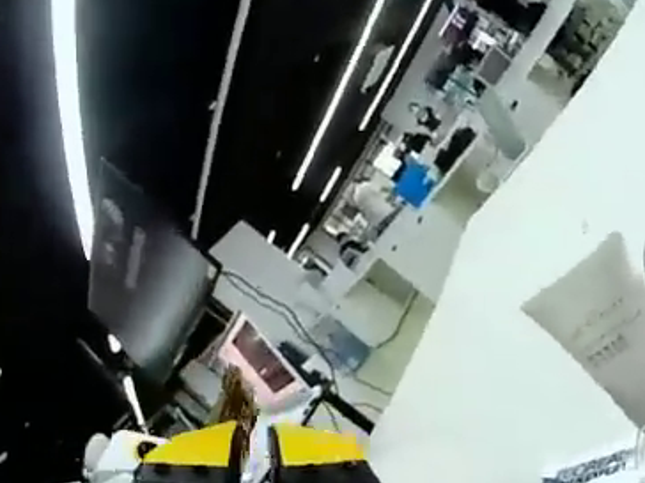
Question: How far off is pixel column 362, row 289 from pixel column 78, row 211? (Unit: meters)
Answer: Roughly 2.88 meters

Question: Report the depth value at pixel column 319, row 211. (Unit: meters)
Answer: Roughly 6.11 meters

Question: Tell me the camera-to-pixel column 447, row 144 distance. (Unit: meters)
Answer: Roughly 2.56 meters

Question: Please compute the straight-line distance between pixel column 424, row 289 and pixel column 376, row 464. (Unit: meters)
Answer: Roughly 2.68 meters

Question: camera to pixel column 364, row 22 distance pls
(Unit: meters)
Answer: Roughly 4.26 meters

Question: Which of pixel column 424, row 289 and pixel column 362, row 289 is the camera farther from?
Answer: Pixel column 362, row 289

